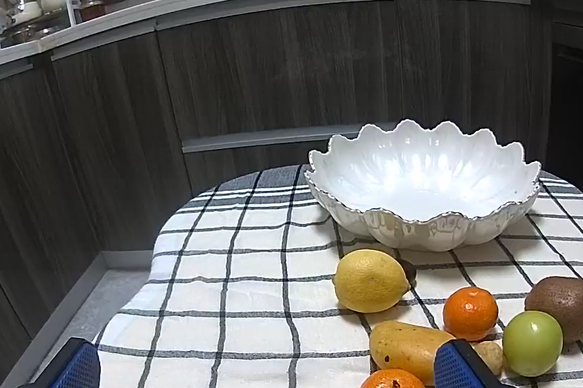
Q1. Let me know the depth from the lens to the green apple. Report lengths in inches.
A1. 9.0 in

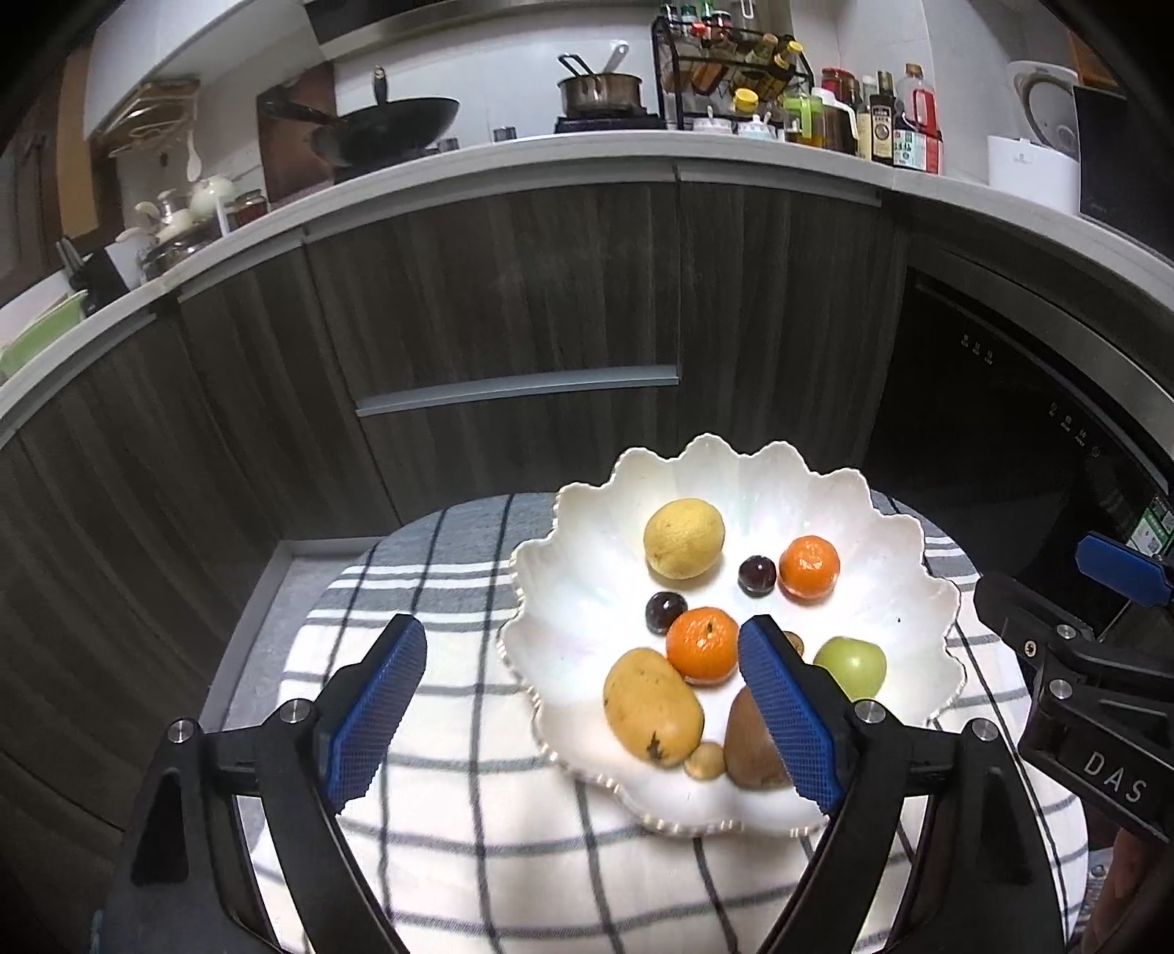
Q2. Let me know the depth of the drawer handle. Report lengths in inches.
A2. 29.4 in

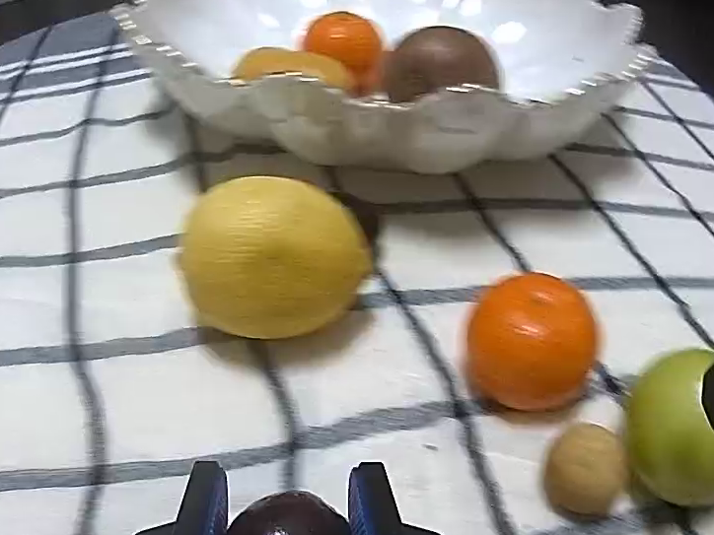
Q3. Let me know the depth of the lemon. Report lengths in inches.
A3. 7.1 in

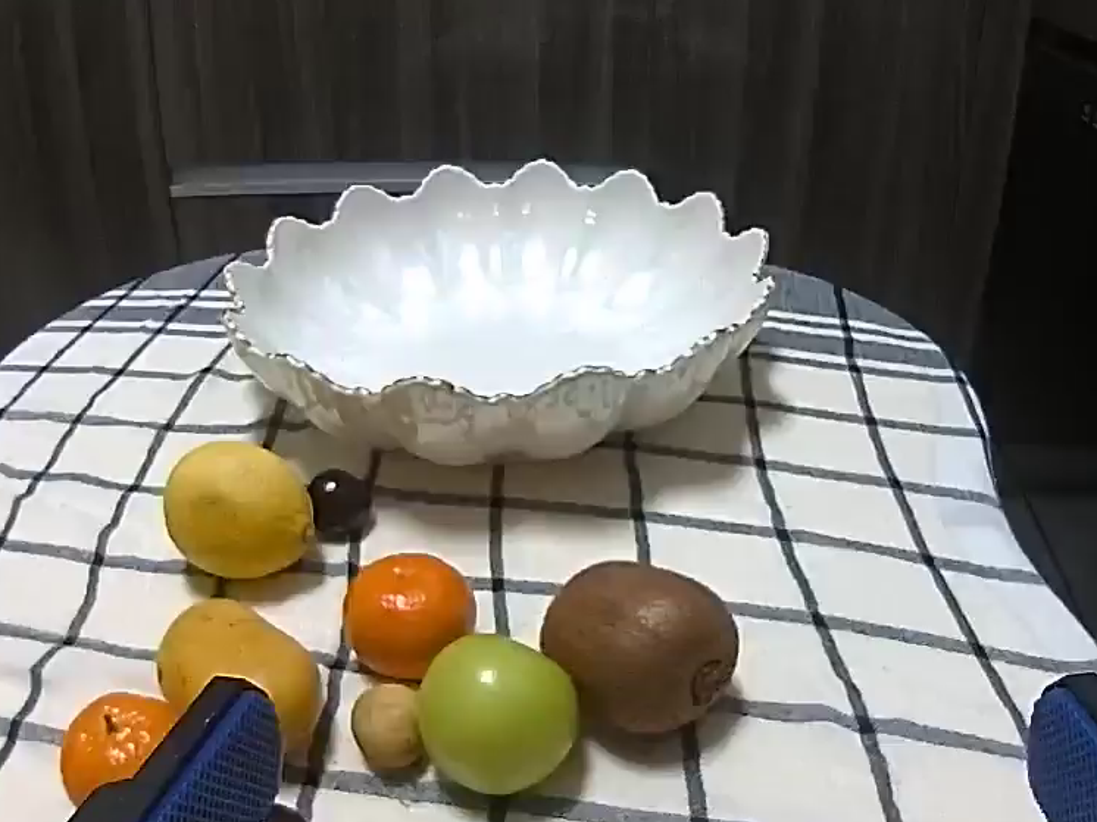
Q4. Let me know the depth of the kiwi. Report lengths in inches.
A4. 10.5 in

